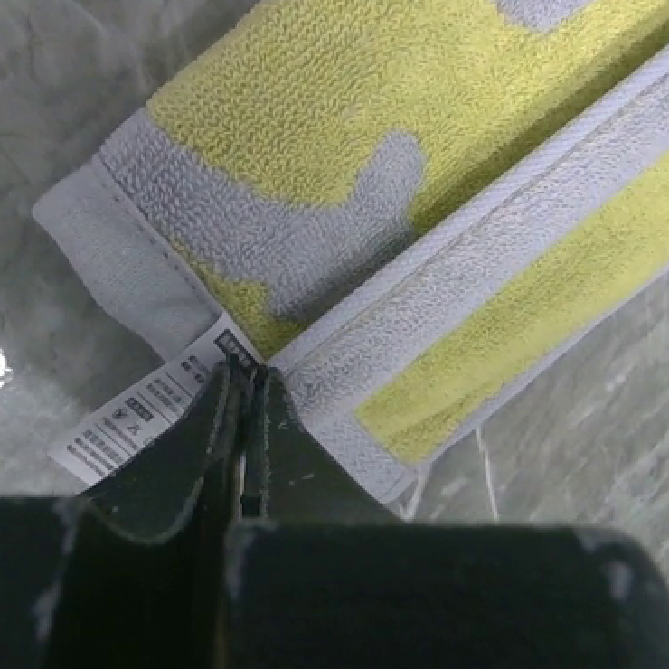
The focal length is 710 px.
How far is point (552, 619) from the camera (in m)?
0.031
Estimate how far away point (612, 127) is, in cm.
16.8
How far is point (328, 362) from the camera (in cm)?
16.5
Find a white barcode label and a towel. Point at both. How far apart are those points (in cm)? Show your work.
White barcode label: pixel (116, 431), depth ≈ 16.5 cm
Towel: pixel (550, 67), depth ≈ 16.2 cm
Difference in the image plane ≈ 13.1 cm
Depth difference = 16.5 - 16.2 = 0.3 cm
Straight-line distance = sqrt(difference in the image plane^2 + depth difference^2) = sqrt(13.1^2 + 0.3^2) = 13.1 cm
